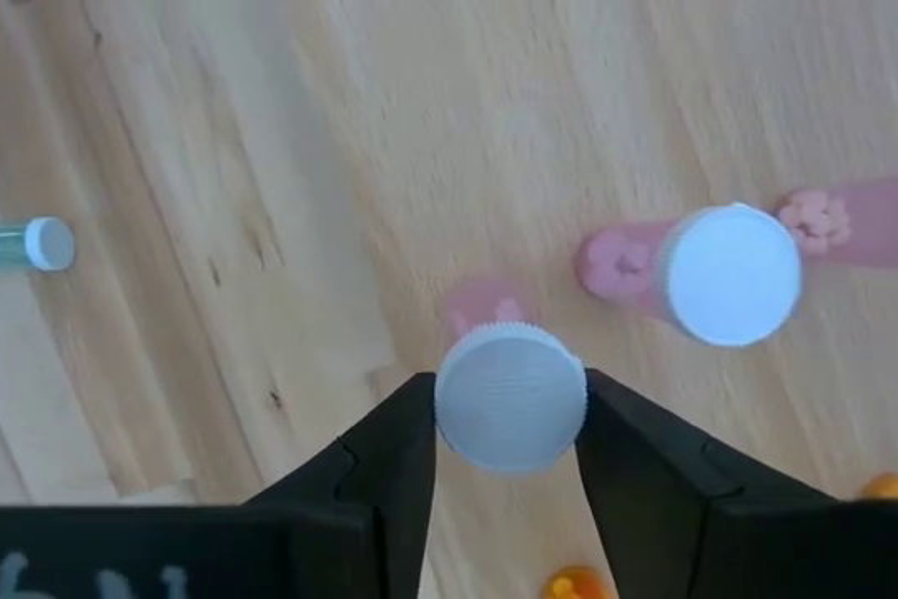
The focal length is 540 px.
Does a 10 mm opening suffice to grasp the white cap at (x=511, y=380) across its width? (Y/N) N
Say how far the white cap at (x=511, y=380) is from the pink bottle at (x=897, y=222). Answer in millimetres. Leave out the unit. 100
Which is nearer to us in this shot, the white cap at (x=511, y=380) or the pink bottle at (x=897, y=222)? white cap
